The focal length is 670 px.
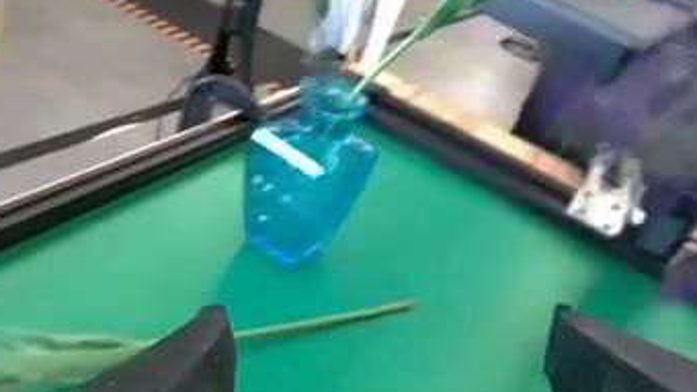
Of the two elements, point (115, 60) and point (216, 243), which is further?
point (115, 60)

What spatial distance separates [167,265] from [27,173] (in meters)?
1.61

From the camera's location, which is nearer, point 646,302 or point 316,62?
point 316,62

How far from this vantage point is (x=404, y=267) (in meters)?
0.52

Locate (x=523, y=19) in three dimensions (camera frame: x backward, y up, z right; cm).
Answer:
(-91.7, 24.0, 23.8)

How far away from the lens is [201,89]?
2.037 feet

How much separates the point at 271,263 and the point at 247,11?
219.9 cm

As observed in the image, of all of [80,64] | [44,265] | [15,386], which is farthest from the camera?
[80,64]

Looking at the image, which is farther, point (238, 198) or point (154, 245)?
point (238, 198)

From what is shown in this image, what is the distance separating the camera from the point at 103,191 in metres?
0.46

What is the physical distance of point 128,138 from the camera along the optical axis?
84.75 inches

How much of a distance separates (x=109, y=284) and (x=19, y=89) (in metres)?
2.06

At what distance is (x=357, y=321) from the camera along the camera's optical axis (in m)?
0.45

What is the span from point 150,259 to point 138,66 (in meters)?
2.33

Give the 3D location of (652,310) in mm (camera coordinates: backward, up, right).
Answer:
(-575, -100, 264)

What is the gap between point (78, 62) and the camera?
8.124 ft

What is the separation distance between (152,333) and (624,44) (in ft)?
2.38

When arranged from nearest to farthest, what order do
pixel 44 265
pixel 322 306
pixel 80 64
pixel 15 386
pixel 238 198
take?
pixel 15 386 < pixel 44 265 < pixel 322 306 < pixel 238 198 < pixel 80 64

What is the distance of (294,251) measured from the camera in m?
0.47

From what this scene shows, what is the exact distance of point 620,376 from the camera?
0.09 metres

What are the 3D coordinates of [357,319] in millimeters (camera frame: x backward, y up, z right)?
(-449, -84, 6)

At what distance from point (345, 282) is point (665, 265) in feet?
1.10

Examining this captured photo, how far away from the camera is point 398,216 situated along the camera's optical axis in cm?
57.8
